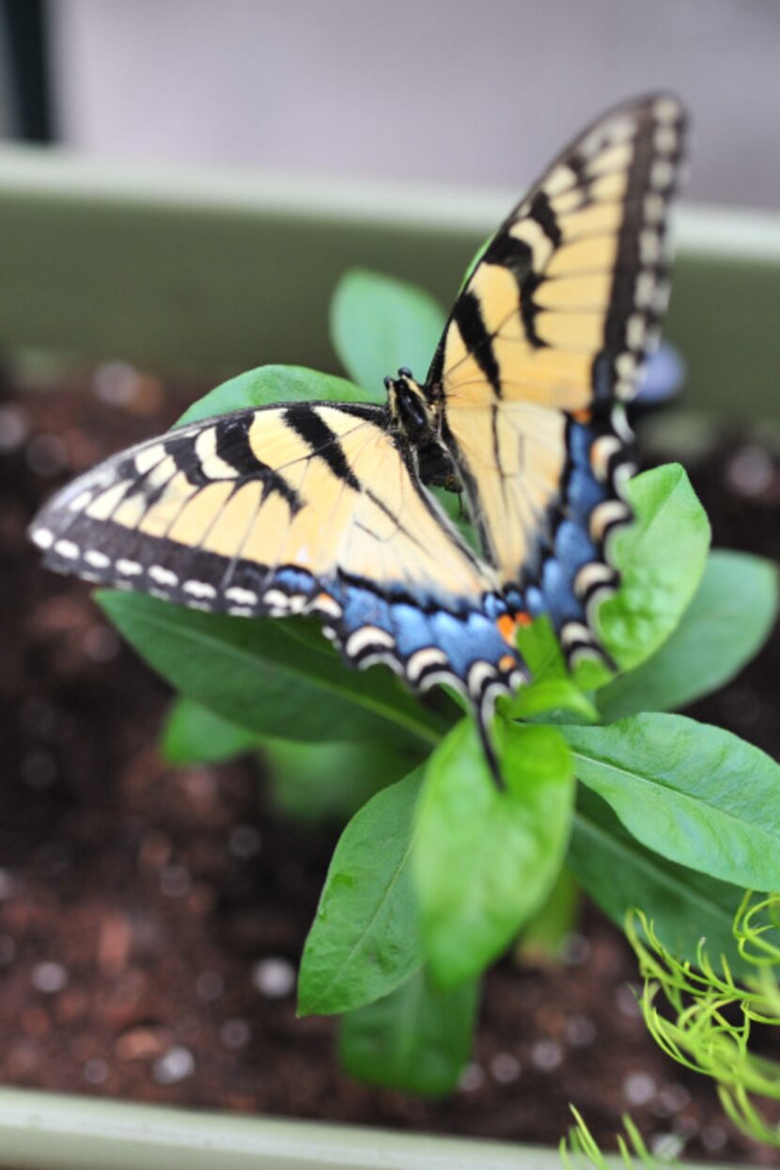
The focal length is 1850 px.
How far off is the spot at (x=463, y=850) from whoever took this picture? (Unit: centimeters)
About 19.7 cm.
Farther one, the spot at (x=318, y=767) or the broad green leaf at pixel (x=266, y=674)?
The spot at (x=318, y=767).
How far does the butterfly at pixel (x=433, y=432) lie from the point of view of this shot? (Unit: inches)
About 9.8 in.
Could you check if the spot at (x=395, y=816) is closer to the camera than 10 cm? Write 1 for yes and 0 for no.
0
